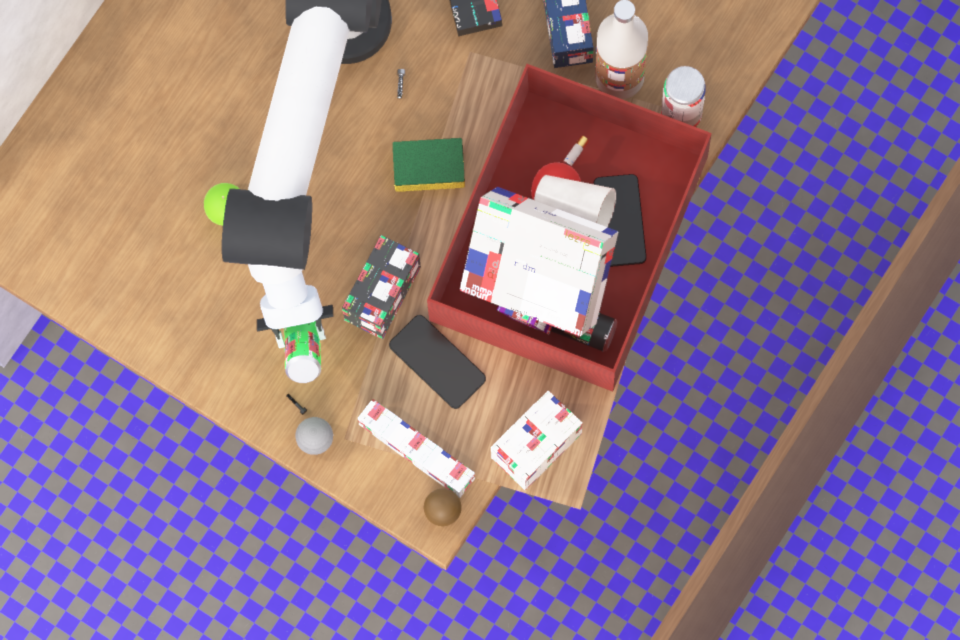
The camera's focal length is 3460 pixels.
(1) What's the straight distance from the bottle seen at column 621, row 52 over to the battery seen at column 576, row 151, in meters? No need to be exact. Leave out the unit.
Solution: 0.2
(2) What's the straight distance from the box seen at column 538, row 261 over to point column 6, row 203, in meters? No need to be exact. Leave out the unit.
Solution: 0.9
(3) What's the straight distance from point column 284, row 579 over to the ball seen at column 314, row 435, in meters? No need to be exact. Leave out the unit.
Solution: 0.8
